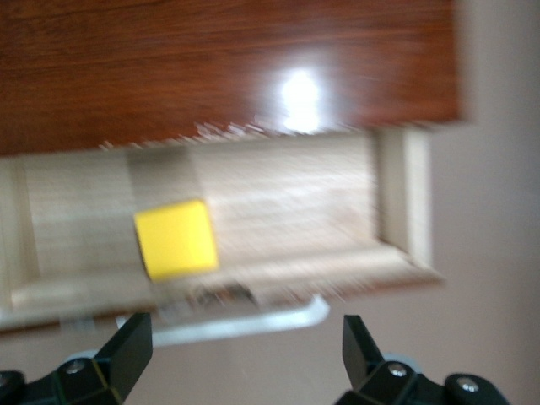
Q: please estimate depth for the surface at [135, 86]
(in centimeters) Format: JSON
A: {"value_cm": 18.9}
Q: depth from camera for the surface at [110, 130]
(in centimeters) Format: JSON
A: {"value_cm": 18.8}
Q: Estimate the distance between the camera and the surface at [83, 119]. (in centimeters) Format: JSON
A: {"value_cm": 18.7}
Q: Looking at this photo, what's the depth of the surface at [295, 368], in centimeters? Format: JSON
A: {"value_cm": 42.8}
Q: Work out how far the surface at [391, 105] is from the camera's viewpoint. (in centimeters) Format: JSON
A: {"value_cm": 20.8}
